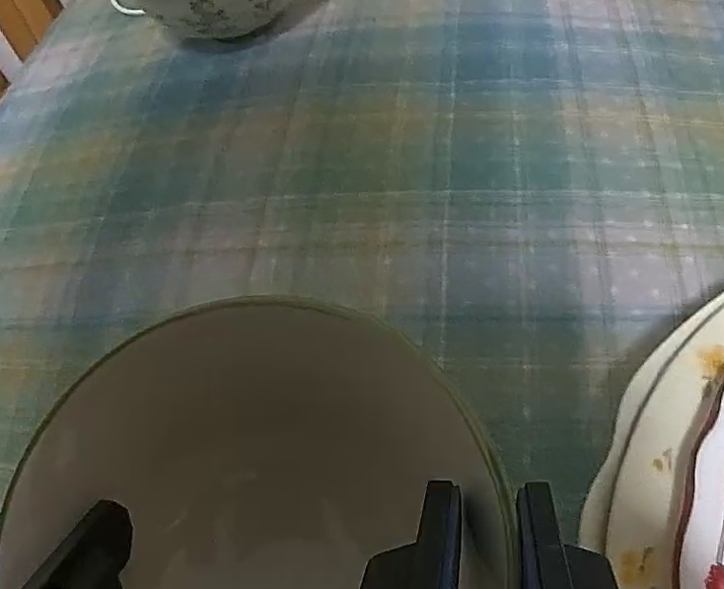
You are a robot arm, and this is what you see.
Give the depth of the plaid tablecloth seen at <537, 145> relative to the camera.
263 mm

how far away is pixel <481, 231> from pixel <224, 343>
128 mm

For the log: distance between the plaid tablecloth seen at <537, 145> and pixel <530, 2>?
122 mm

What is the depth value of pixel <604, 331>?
212 mm

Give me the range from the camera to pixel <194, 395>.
161 mm

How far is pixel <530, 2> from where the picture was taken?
321 mm

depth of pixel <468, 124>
276 mm

